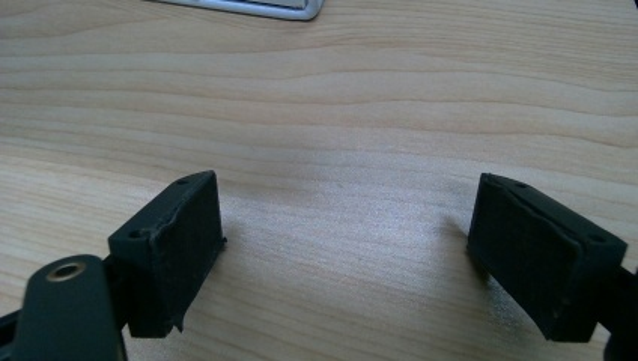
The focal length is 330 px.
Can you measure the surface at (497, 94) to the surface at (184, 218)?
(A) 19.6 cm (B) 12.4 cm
B
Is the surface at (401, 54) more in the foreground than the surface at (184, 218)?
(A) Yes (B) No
B
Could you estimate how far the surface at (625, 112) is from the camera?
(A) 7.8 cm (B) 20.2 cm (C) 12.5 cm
C
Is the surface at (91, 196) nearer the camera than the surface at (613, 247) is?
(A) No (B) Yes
A
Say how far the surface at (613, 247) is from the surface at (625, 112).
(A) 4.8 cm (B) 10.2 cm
B
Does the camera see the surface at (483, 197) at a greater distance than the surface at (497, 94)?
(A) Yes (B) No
B
